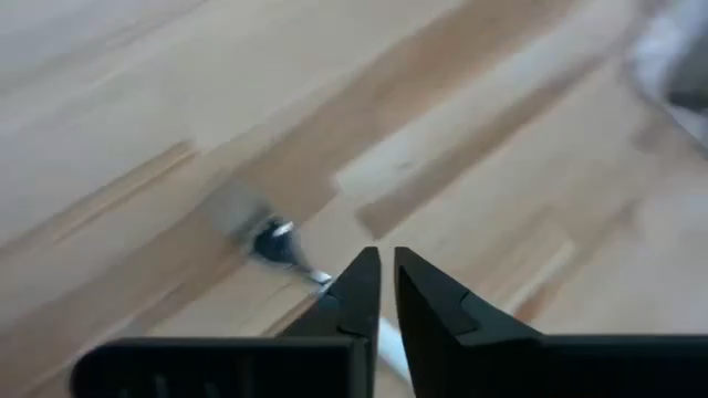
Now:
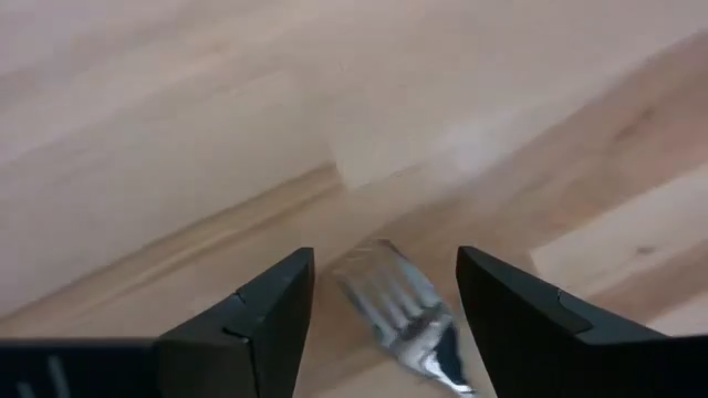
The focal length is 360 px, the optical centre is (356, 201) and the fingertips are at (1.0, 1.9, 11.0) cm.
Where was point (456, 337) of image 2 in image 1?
[295, 237]
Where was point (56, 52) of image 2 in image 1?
out of view
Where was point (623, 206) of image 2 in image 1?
[384, 140]
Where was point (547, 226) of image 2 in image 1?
[338, 158]
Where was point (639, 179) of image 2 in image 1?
[392, 122]
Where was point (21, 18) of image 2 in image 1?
out of view
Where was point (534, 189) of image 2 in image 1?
[325, 137]
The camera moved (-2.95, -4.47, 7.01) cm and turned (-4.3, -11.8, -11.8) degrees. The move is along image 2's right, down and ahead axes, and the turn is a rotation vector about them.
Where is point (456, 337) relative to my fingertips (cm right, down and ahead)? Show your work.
Same point in image 1: (295, 237)
Lens distortion: small
With the camera's turn undone = (295, 237) rotated by (4.3, 11.8, 11.8) degrees = (366, 204)
Shift in y = 204 - 337 = -133 px
Pixels from centre = 204 - 201 = 3 px
Depth = (focal length × move down - pixels from centre × move ahead) / shift = (360 × (-4.47) - 3 × 7.01) / (-133) = (-1609.2 - 21.03) / (-133) = -1630.23 / (-133) = 12.3 cm
Right of the camera = (x - centre x) × depth / focal length = (456 - 356) × 12.3 / 360 = 3.4 cm
Down from the camera = (y - centre y) × depth / focal length = (337 - 201) × 12.3 / 360 = 4.6 cm
Offset = (right, down, depth) - fingertips = (3.4, 4.6, 12.3) - (1.0, 1.9, 11.0) = (2.4, 2.7, 1.3) cm
If I closed now, would that point be between the fingertips? no
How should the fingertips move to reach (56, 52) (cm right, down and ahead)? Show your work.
Same point in image 1: out of view, so can't triangulate
Depth by eye ≈ 10.4 cm
Right of the camera ≈ -8.8 cm
Down from the camera ≈ -4.4 cm
Offset = (right, down, depth) - fingertips = (-8.8, -4.4, 10.4) - (1.0, 1.9, 11.0) = (-9.8, -6.3, -0.6) cm
If I closed now, would that point be between the fingertips? no
